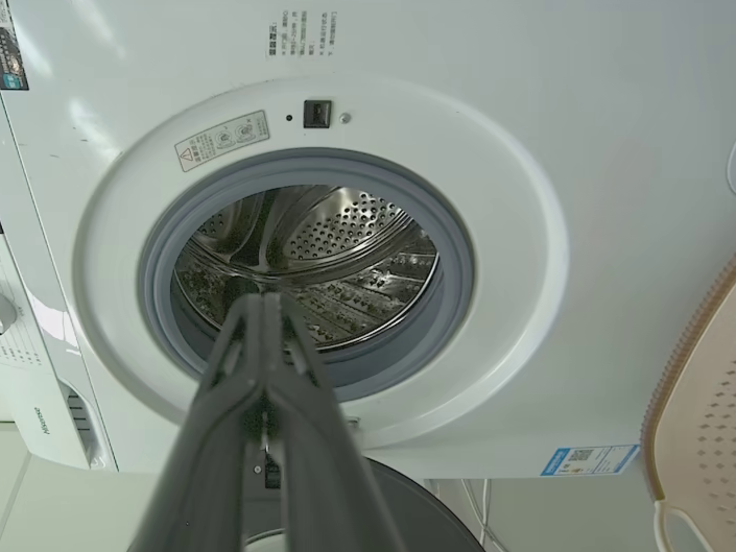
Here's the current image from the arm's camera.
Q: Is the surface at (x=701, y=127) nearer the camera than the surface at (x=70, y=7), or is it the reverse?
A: The surface at (x=70, y=7).
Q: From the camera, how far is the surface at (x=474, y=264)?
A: 54.3 centimetres.
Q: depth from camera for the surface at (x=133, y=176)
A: 41.8 centimetres.
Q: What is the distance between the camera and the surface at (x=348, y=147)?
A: 44.4 centimetres.
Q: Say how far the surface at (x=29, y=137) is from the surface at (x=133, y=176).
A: 8.6 centimetres.
